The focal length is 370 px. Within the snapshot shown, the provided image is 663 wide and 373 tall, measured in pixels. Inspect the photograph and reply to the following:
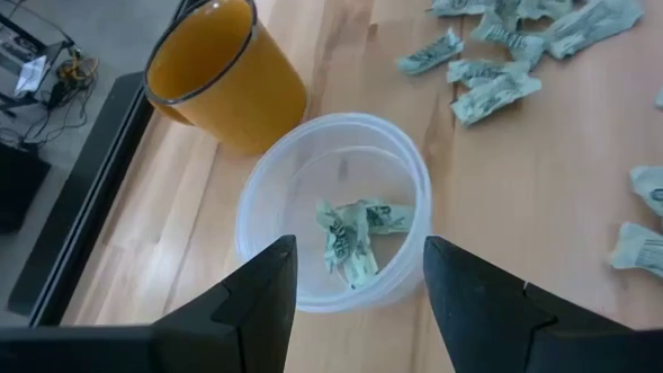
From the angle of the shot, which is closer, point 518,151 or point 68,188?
point 518,151

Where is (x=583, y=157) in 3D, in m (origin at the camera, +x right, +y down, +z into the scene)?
(0.154, -0.018, 0.221)

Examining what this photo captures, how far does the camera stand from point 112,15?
9.352 ft

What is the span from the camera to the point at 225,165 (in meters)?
0.35

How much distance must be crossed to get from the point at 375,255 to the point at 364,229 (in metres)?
0.02

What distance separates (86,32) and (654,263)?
3.71 metres

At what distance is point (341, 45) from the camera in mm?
354

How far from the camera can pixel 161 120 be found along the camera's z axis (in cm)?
43.1

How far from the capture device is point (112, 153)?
418 millimetres

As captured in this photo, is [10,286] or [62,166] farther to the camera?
[62,166]

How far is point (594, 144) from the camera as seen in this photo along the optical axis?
0.728 ft

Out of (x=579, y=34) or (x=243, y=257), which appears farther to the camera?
(x=579, y=34)

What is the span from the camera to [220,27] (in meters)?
0.31

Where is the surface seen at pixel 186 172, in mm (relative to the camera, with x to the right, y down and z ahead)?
(-149, -14, 371)

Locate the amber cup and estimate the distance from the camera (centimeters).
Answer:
[226,72], 25.4 centimeters

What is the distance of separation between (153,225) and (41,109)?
9.910 feet

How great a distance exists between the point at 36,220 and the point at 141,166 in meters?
2.27

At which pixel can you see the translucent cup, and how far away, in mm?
[336, 209], 255 mm

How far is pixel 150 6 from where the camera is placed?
2.64 metres
